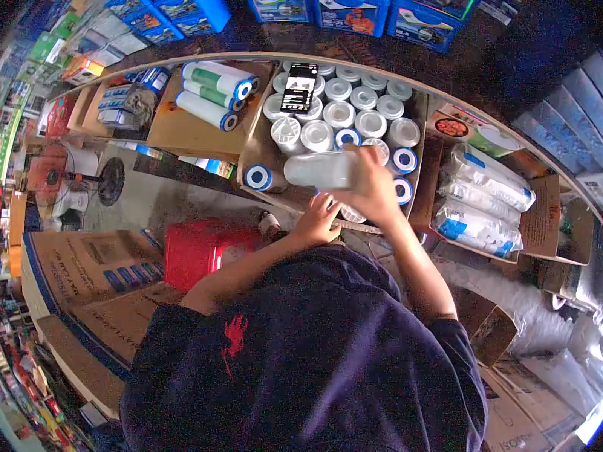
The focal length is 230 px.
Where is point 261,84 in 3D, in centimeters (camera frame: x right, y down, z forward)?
(-10.5, -38.2, 53.6)

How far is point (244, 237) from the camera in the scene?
1.20 meters

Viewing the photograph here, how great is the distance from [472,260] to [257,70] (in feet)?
5.30

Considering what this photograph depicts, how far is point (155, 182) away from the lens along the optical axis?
1.39 metres

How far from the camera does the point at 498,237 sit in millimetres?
448

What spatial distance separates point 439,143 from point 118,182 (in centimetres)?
211.5

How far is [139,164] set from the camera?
1393 millimetres

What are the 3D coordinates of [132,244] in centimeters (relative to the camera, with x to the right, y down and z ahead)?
(-101.5, 10.4, 112.4)

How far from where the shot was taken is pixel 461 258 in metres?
1.26

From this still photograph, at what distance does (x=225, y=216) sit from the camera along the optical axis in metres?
1.31

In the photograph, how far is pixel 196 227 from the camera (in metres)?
1.30

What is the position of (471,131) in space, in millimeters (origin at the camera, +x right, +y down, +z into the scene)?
(399, -226, 402)

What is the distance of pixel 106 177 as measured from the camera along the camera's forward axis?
1.48m

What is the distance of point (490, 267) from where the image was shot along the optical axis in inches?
50.90
